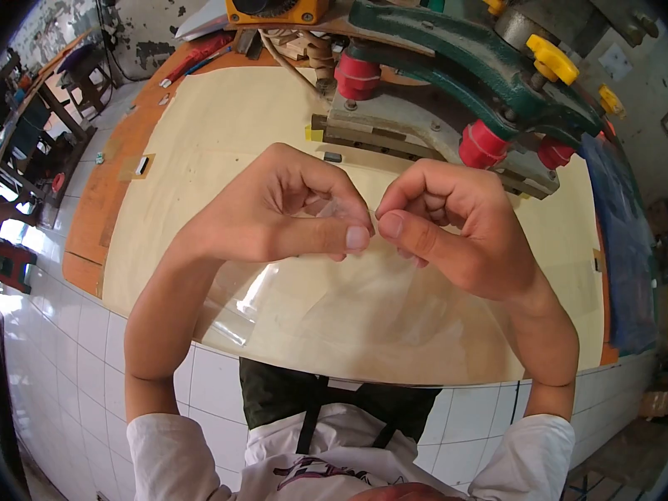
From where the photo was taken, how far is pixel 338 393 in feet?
1.73

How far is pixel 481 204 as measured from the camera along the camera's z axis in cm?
12.3

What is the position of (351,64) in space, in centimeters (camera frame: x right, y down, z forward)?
(1.2, -14.7, 16.6)

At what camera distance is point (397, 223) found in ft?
0.47

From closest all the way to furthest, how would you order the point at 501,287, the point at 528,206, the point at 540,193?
the point at 501,287 → the point at 540,193 → the point at 528,206

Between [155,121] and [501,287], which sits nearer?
[501,287]

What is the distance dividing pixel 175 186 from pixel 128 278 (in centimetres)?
14.4

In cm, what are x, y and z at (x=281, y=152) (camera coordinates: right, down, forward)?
(-3.1, -5.8, 14.3)

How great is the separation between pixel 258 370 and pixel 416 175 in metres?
0.49

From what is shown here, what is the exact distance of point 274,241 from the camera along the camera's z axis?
0.434ft

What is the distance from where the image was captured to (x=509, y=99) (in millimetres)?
115

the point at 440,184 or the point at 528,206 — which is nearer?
the point at 440,184

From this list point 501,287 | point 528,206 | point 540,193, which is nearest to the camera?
point 501,287

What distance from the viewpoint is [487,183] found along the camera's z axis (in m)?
0.12

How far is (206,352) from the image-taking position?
1.05 metres

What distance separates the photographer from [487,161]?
165 millimetres

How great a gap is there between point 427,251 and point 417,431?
0.55 m

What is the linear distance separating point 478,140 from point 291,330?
0.831 ft

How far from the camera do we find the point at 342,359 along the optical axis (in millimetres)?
265

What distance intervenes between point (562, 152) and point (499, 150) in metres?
0.11

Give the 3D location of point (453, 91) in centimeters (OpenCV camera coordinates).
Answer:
(8.6, -11.8, 14.9)

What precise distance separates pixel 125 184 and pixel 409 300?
1.508ft

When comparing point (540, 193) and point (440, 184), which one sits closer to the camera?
point (440, 184)
